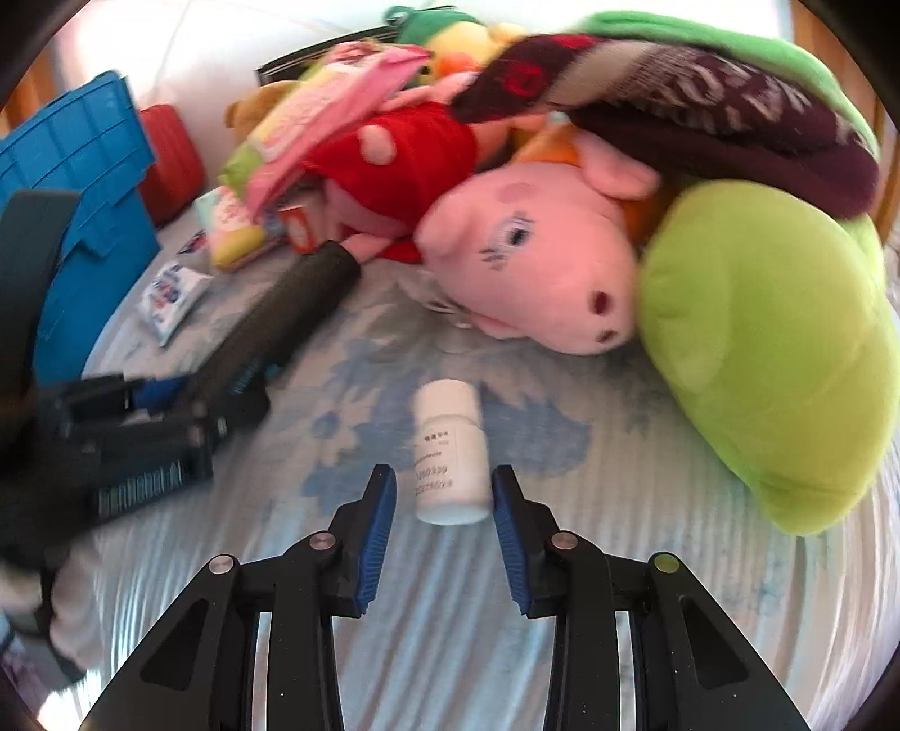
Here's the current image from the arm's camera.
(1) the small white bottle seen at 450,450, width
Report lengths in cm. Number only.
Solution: 2.5
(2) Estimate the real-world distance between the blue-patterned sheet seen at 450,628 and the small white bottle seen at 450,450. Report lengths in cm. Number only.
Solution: 6.6
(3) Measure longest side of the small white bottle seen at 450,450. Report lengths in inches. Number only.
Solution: 2.1
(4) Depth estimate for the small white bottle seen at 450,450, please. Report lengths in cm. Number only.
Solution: 11.5
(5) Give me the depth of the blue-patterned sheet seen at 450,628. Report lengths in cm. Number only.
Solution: 10.2
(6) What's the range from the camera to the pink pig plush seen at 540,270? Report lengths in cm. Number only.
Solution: 11.1
